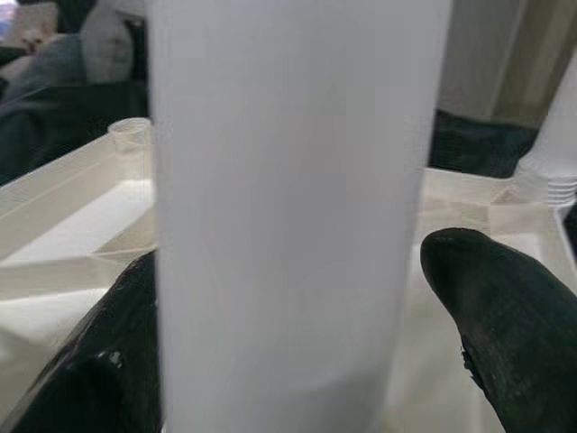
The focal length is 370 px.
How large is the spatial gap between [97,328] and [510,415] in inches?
2.91

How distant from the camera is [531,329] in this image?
0.061 m

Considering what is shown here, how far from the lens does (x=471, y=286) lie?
7.6cm

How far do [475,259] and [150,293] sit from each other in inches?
2.63

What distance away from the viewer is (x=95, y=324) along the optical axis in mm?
63

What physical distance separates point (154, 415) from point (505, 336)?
0.064m

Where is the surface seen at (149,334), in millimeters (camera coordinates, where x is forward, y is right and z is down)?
(64, -25, 22)

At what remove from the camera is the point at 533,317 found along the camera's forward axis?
6.1 cm

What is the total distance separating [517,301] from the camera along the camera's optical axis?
0.209 feet

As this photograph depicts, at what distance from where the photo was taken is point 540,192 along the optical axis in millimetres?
272

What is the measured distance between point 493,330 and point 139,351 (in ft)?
0.210

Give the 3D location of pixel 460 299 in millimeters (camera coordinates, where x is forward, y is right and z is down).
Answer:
(79, 37, 19)

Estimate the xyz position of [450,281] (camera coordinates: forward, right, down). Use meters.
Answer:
(0.083, 0.037, 0.016)

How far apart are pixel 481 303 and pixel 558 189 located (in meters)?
0.252

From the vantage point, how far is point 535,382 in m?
0.061

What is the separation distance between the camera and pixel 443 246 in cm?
8.9

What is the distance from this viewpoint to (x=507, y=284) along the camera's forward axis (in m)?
0.067

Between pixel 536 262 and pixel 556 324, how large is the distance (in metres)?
0.017
